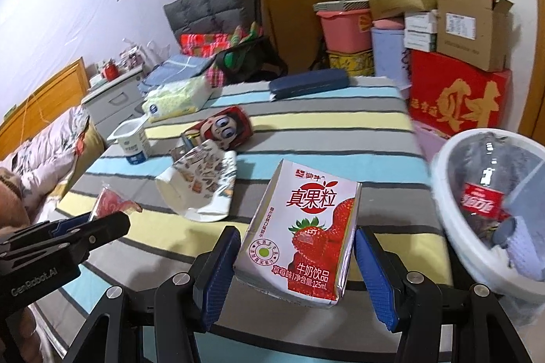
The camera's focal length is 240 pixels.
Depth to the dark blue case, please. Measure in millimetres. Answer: The dark blue case sits about 402 millimetres away.
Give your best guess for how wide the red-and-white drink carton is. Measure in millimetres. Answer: 50 millimetres wide.
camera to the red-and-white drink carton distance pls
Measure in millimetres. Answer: It's 108 millimetres away.
